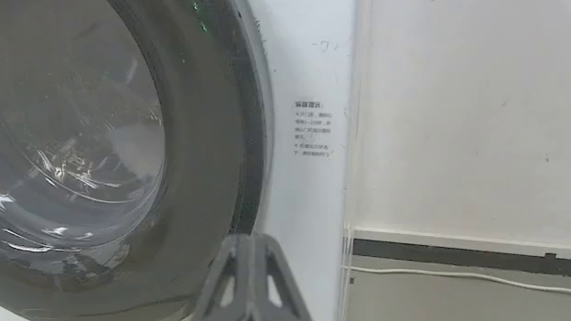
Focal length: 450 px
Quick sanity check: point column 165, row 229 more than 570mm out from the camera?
no
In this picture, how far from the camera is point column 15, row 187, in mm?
I'd say 520mm.
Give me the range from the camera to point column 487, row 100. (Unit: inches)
33.5in or so.
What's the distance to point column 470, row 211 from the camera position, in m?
Roughly 0.925m.
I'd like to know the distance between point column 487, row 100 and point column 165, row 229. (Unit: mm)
Straight line: 669mm.
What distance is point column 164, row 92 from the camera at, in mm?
360mm from the camera.
